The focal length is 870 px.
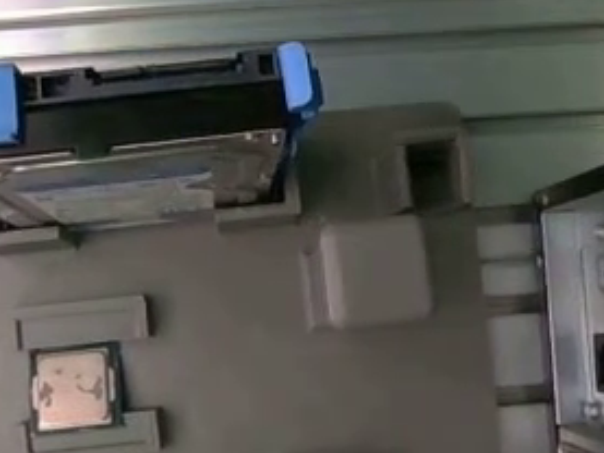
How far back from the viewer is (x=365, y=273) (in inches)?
9.10

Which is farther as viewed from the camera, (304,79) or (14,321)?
(14,321)

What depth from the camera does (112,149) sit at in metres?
0.220

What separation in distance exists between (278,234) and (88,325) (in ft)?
0.288

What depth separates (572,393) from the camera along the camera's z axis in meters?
0.369

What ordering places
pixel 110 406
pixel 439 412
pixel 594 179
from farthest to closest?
pixel 439 412
pixel 110 406
pixel 594 179

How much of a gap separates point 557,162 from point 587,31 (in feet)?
0.200

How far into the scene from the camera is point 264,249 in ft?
1.201

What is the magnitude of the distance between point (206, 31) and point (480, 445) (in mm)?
215

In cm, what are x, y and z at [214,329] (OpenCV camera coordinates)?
(-3.7, 4.4, 36.1)

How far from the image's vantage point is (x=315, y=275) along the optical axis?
0.364m

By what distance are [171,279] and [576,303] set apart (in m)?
0.172

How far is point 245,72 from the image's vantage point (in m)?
0.224

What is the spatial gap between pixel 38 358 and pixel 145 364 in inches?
1.74

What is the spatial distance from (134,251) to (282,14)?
12.3 centimetres

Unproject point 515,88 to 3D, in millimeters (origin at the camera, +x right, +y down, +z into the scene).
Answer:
(94, -61, 391)

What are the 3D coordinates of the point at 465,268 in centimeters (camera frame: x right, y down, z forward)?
(7.0, 1.9, 37.5)

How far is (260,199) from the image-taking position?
331 millimetres

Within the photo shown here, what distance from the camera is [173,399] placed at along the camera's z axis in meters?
0.357

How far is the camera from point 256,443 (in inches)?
14.10

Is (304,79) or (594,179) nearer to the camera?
(304,79)

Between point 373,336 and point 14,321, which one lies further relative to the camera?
point 373,336

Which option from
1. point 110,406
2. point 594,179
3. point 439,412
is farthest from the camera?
point 439,412
